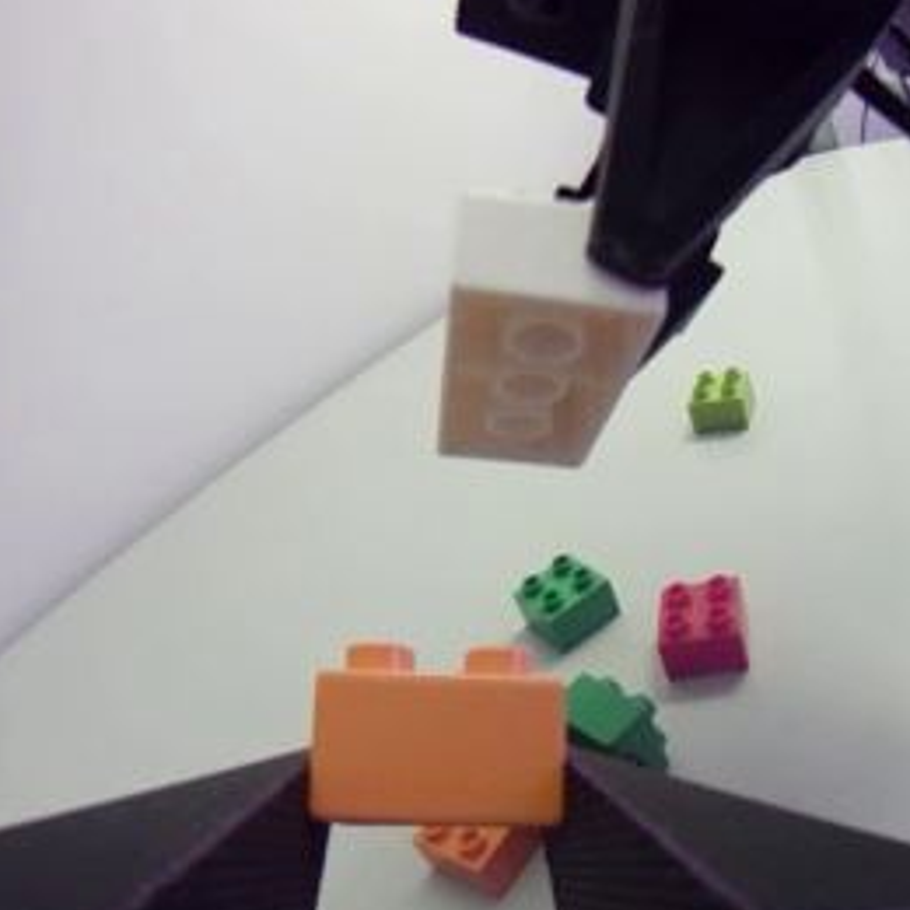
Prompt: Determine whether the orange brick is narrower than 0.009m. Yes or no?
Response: no

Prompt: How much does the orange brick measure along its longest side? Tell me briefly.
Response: around 0.034m

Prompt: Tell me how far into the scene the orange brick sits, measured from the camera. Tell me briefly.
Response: Approximately 0.105m.

